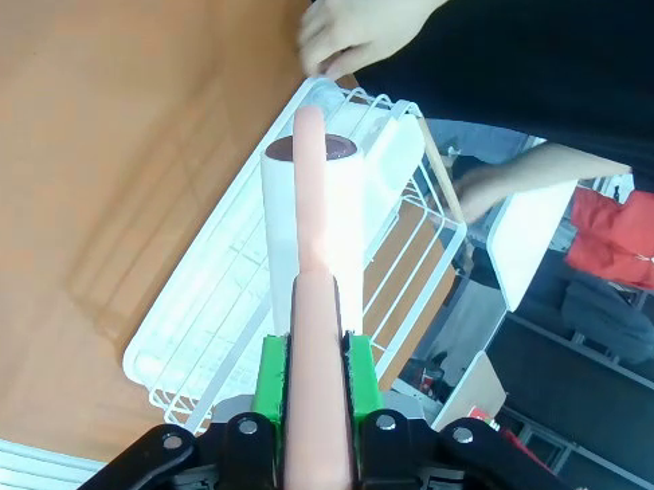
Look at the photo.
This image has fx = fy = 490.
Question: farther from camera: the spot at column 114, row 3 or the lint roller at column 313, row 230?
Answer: the spot at column 114, row 3

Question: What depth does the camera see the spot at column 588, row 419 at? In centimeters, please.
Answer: about 392.2 centimetres

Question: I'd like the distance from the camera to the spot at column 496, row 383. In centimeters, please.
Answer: about 229.2 centimetres

